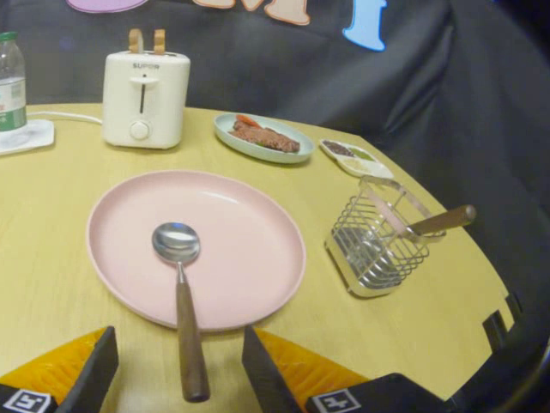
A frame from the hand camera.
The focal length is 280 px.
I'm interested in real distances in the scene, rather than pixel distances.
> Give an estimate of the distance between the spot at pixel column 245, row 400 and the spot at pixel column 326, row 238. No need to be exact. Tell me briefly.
I'd say 9 inches.
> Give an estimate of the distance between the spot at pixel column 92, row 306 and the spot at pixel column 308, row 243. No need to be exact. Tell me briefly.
I'd say 9 inches.
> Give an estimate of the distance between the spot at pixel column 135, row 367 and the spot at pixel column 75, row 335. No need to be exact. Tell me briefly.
I'd say 2 inches.
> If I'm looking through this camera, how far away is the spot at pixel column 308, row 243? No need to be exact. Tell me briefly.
Its depth is about 13 inches.
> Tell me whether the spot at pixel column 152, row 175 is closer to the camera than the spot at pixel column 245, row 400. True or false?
false
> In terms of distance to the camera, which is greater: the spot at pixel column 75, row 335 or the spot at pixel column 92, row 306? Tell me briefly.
The spot at pixel column 92, row 306, I'd say.
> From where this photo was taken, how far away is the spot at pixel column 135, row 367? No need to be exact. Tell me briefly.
Roughly 6 inches.
